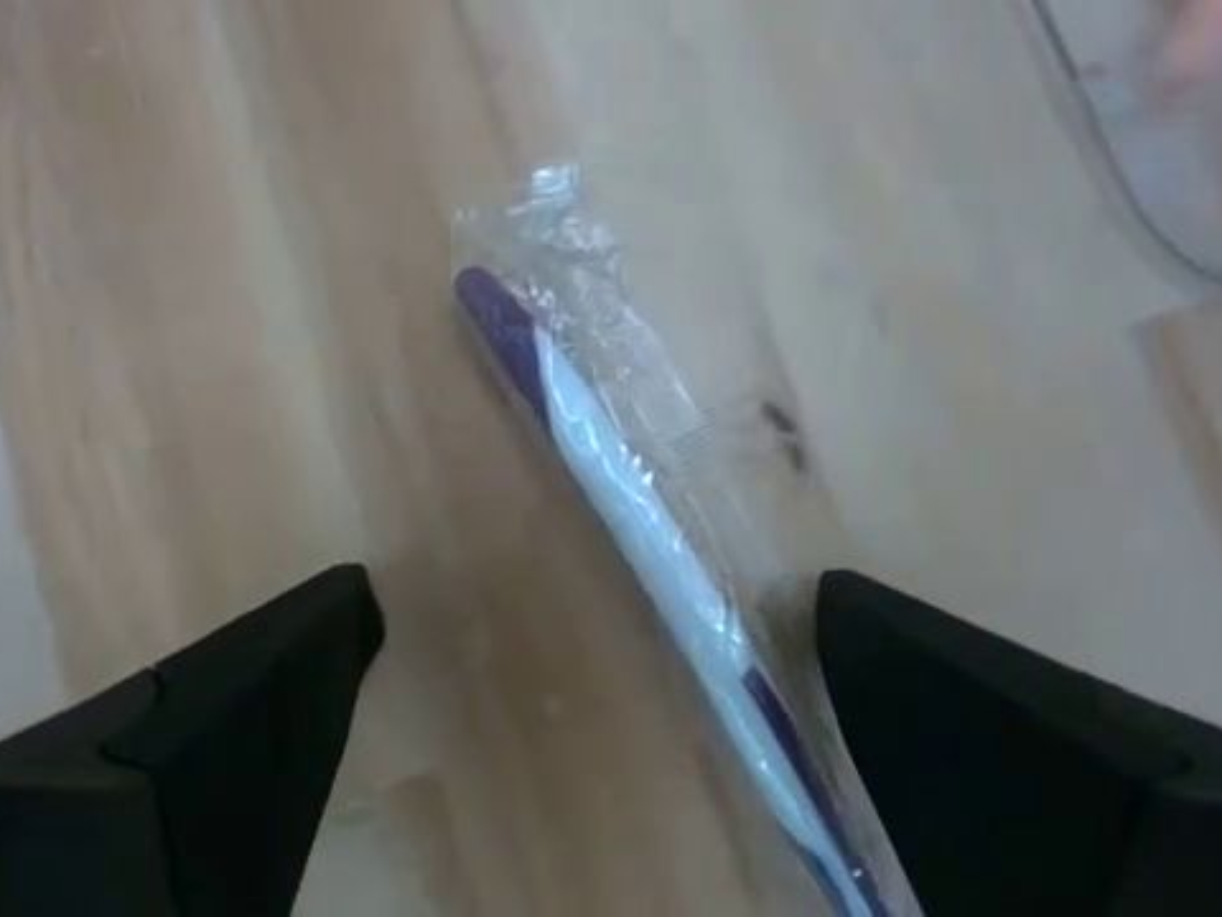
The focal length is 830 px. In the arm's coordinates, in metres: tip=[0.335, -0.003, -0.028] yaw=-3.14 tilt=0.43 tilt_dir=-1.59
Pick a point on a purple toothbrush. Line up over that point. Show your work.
Purple toothbrush: pixel (653, 551)
Where the gripper would land: (592, 603)
Gap right in the picture ≈ 0.006 m
Gap up in the picture ≈ 0.008 m
Picture right, in the arm's axes = (cos(yaw), sin(yaw)) = (cos(-3.14), sin(-3.14)) = (-1.000, -0.002)
Picture up, in the arm's axes = (-sin(yaw), cos(yaw)) = (0.002, -1.000)
Move = gap right × picture right + gap up × picture up = 0.006 × (-1.000, -0.002) + 0.008 × (0.002, -1.000) = (-0.006, -0.008) m
Target = tip + move = (0.335, -0.003) + (-0.006, -0.008) = (0.329, -0.011) m
Distance to move = √((-0.006)² + (-0.008)²) = 0.010 m
Lined up to begin with (within 0.02 m)? 0.010 < 0.02, so yes
